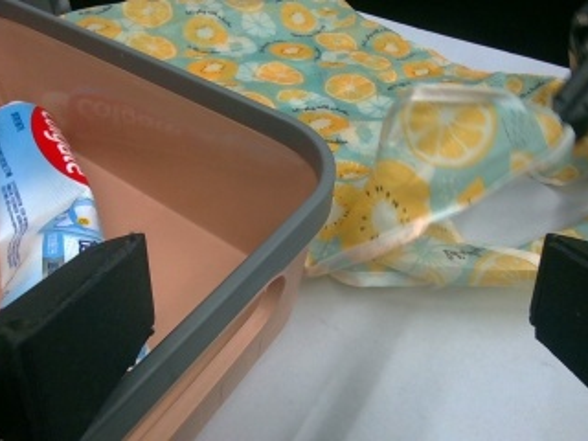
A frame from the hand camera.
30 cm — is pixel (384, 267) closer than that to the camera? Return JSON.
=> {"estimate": true}
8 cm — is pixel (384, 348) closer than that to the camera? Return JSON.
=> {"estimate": false}
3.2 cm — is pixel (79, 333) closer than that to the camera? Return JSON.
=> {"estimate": false}
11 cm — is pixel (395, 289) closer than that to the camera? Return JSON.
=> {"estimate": false}
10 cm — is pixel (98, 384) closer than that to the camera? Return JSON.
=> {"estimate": true}
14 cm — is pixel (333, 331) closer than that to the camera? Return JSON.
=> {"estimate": false}
